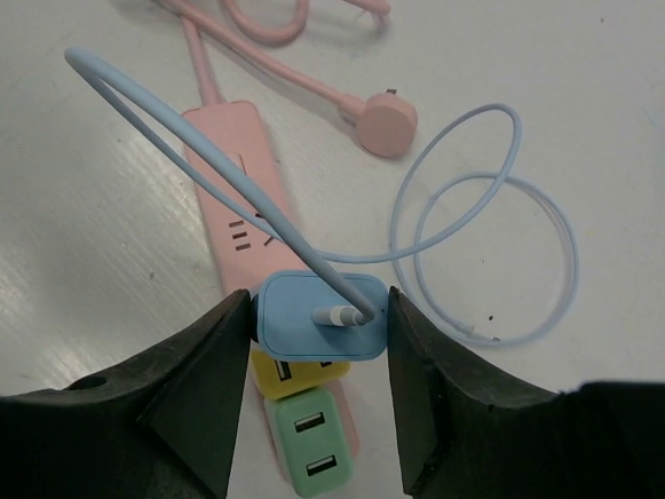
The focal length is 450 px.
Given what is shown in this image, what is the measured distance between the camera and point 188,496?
84 mm

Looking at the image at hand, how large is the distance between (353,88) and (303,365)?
0.190 m

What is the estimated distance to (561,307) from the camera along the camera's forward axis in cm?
30.5

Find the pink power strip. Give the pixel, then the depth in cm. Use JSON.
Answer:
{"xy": [218, 229], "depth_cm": 23.3}

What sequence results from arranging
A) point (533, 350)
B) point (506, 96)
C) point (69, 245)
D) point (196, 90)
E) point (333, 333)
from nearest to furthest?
point (333, 333) < point (69, 245) < point (196, 90) < point (533, 350) < point (506, 96)

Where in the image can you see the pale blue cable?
(497, 238)

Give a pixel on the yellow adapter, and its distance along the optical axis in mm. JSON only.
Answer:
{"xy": [291, 378], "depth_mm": 184}

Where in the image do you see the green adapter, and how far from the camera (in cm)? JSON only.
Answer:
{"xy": [314, 446], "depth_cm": 18.3}

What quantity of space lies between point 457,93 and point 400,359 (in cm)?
25.4

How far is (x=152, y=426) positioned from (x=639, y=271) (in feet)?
1.180

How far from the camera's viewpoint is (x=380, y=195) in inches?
11.30

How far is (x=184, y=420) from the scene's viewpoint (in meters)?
0.082

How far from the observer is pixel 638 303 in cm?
32.0

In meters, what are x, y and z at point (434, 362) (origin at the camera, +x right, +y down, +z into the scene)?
(0.020, 0.022, 0.089)

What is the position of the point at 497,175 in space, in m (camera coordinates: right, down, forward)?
(0.113, -0.051, 0.308)

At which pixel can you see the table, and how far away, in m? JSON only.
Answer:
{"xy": [73, 147], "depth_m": 0.249}

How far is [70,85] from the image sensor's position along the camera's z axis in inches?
9.98

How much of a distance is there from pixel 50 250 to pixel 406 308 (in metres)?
0.204

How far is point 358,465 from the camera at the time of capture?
25.6 centimetres

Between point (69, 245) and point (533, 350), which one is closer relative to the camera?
point (69, 245)

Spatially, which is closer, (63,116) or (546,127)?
(63,116)

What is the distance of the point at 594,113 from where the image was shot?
1.113ft

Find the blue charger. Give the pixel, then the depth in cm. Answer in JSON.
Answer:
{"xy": [302, 316], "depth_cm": 13.6}
